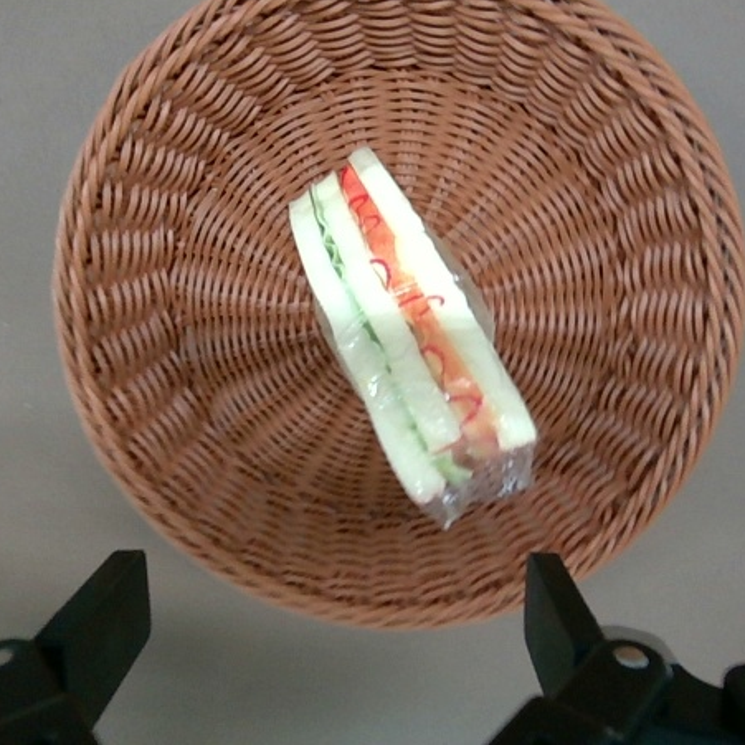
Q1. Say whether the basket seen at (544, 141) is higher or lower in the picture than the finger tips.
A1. higher

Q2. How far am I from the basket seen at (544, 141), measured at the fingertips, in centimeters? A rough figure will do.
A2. 22

